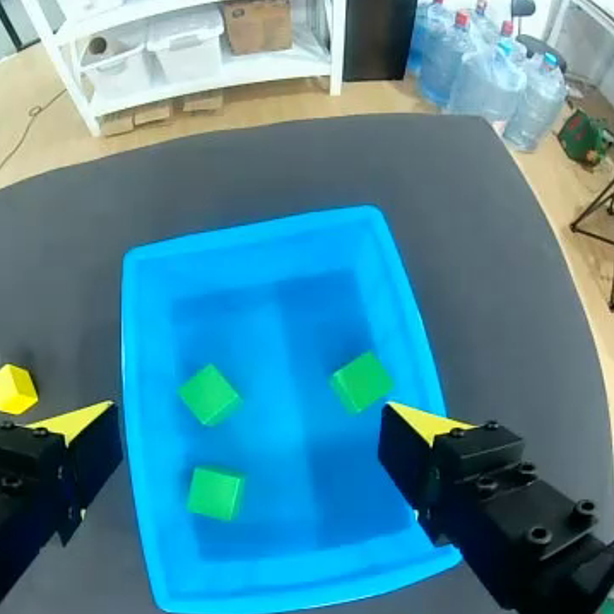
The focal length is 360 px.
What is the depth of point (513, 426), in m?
0.217
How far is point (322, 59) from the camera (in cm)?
130.0
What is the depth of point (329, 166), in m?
0.330
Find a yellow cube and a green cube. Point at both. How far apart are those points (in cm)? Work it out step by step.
Yellow cube: pixel (14, 392), depth ≈ 23.2 cm
Green cube: pixel (363, 380), depth ≈ 21.0 cm
Offset across the image ≈ 26.4 cm
Depth offset = 23.2 - 21.0 = 2.2 cm
Straight-line distance = √(offset across the image² + depth offset²) = √(26.4² + 2.2²) = 26.5 cm
